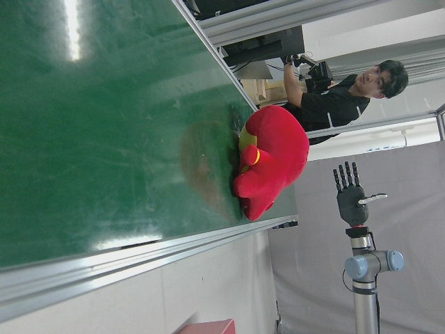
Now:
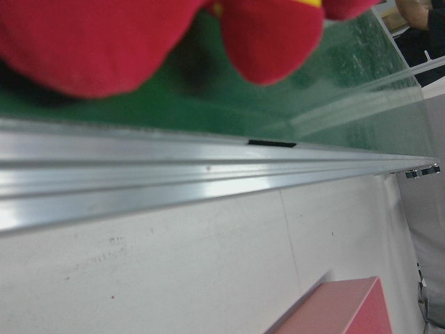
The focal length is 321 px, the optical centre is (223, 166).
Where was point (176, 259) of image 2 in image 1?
[50, 308]
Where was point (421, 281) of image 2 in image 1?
[278, 319]
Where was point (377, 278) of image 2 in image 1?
[231, 320]
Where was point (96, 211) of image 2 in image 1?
[22, 310]
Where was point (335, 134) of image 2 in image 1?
[192, 223]
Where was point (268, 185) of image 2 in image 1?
[131, 273]
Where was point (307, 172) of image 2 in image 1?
[163, 257]
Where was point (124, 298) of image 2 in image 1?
out of view
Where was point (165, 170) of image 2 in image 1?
[63, 278]
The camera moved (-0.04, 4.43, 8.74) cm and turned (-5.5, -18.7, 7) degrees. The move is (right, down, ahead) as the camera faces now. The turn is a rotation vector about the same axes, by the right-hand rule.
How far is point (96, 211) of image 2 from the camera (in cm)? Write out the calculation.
Match in image 1: (22, 310)
Lens distortion: small
With the camera's turn undone = (22, 310) rotated by (5.5, 18.7, -7) degrees = (165, 273)
Disparity in x = 165 - 96 = 69 px
Pixels from centre = 165 - 223 = -58 px
Depth = (focal length * move right - pixels from centre * move ahead) / disparity = (321 * (-0.04) - (-58) * 8.74) / 69 = (-12.84 - (-506.92)) / 69 = 494.08 / 69 = 7.2 cm
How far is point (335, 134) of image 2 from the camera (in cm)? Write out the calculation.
Match in image 1: (192, 223)
Lens distortion: small
With the camera's turn undone = (192, 223) rotated by (5.5, 18.7, -7) degrees = (303, 189)
Disparity in y = 189 - 134 = 55 px
Pixels from centre = 189 - 166 = 23 px
Depth = (focal length * move down - pixels from centre * move ahead) / disparity = (321 * 4.43 - 23 * 8.74) / 55 = (1422.03 - 201.02) / 55 = 1221.01 / 55 = 22.2 cm
